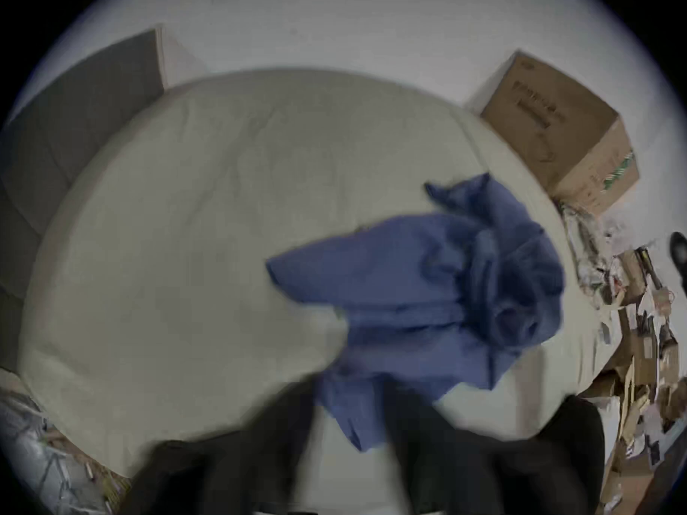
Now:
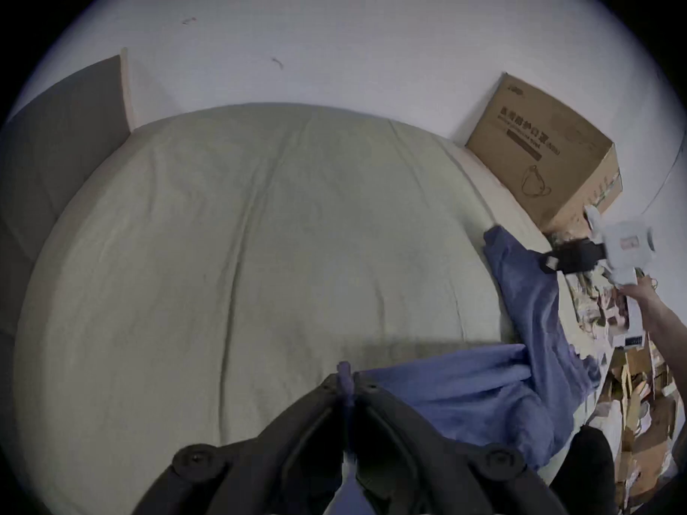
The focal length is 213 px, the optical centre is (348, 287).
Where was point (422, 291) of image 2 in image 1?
[382, 179]
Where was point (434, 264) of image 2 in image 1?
[401, 167]
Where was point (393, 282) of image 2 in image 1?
[356, 169]
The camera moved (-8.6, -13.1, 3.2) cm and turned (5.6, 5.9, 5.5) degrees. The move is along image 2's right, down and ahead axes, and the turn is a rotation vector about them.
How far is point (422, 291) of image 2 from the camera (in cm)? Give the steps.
In image 1: (382, 179)
Lens distortion: too large to triangulate
Estimated depth ~ 25.3 cm
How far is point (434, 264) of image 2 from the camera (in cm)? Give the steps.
In image 1: (401, 167)
Lens distortion: too large to triangulate
Estimated depth ~ 28.4 cm
